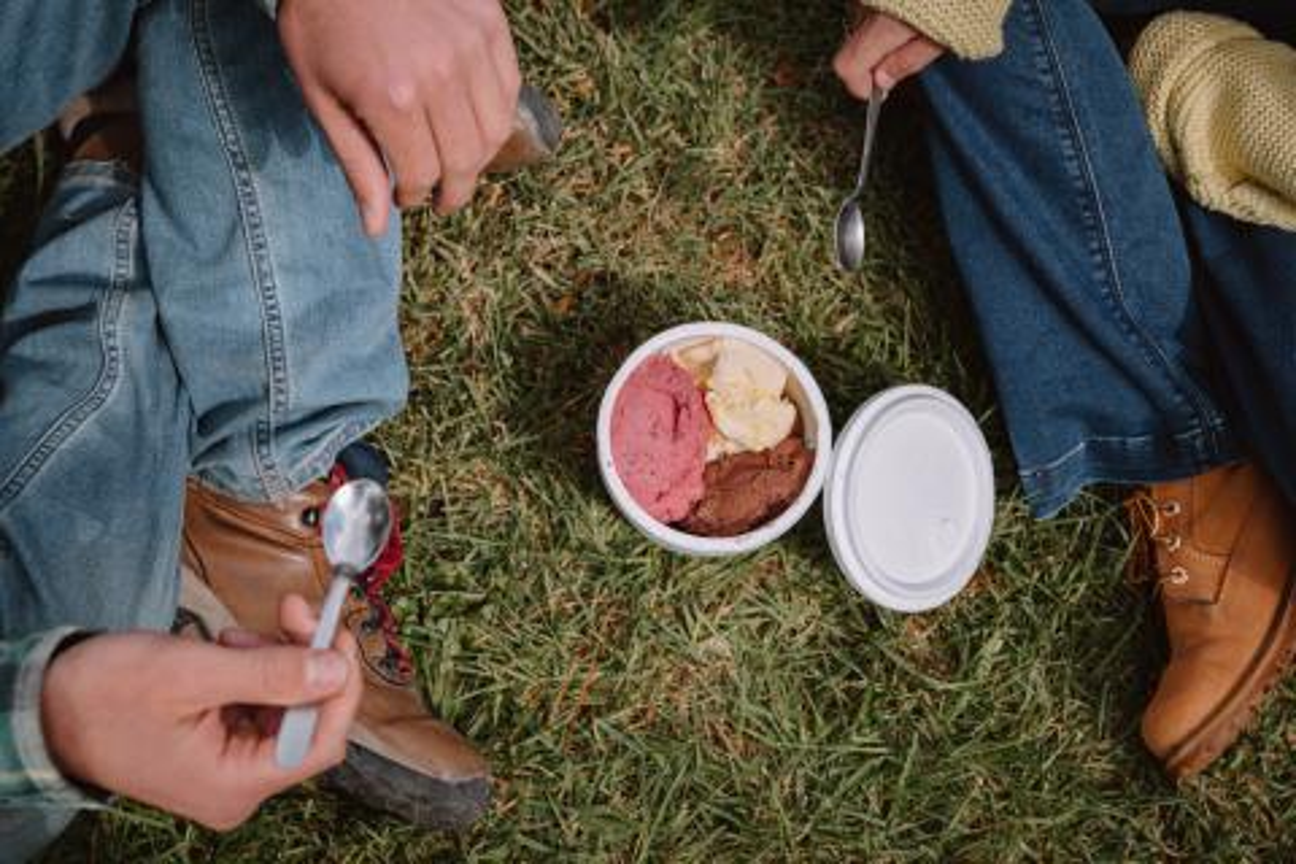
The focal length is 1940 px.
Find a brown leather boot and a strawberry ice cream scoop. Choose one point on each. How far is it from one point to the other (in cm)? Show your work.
Brown leather boot: pixel (390, 700), depth ≈ 115.8 cm
Strawberry ice cream scoop: pixel (662, 438), depth ≈ 113.9 cm
Offset across the image ≈ 22.6 cm
Depth offset = 115.8 - 113.9 = 1.9 cm
Straight-line distance = √(offset across the image² + depth offset²) = √(22.6² + 1.9²) = 22.7 cm
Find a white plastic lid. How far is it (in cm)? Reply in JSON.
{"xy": [911, 498], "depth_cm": 119.0}
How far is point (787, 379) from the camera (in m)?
1.163
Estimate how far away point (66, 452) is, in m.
1.033
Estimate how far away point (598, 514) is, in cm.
121.9
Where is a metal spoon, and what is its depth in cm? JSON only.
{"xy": [349, 562], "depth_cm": 102.2}
